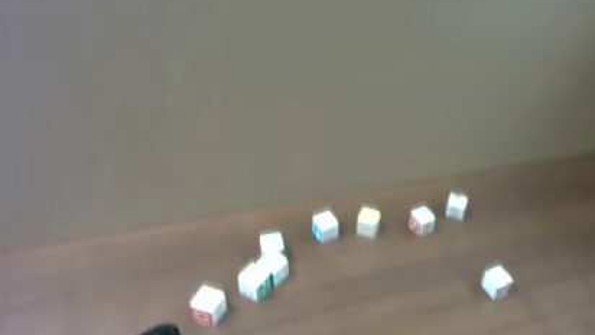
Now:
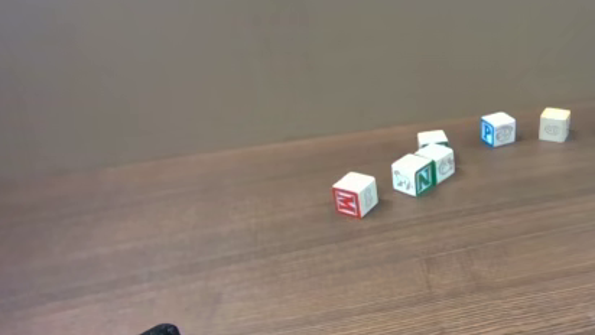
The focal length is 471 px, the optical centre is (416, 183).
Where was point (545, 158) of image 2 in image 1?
[359, 255]
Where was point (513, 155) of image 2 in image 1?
[336, 251]
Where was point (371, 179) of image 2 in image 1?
[221, 295]
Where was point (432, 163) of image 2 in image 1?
[270, 276]
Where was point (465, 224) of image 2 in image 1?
[294, 330]
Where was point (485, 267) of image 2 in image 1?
out of view
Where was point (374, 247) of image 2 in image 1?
out of view
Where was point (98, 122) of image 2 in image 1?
out of view
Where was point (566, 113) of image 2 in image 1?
[377, 215]
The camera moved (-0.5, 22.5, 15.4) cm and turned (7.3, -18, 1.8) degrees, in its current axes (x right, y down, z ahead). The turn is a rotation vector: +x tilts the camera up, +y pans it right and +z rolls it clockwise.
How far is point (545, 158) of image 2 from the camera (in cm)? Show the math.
Match in image 1: (359, 255)
Lens distortion: small
Corrected for the turn = (359, 255) rotated by (-7.3, 18, -1.8) degrees = (512, 319)
Shift in y = 319 - 158 = 161 px
Pixels from centre = 319 - 183 = 136 px
Depth = (focal length * move down - pixels from centre * move ahead) / shift = (471 * 22.5 - 136 * 15.4) / 161 = (10597.5 - 2094.4) / 161 = 8503.1 / 161 = 52.8 cm
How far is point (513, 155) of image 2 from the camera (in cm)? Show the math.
Match in image 1: (336, 251)
Lens distortion: small
Corrected for the turn = (336, 251) rotated by (-7.3, 18, -1.8) degrees = (488, 314)
Shift in y = 314 - 155 = 159 px
Pixels from centre = 314 - 183 = 131 px
Depth = (focal length * move down - pixels from centre * move ahead) / shift = (471 * 22.5 - 131 * 15.4) / 159 = (10597.5 - 2017.4) / 159 = 8580.1 / 159 = 54.0 cm
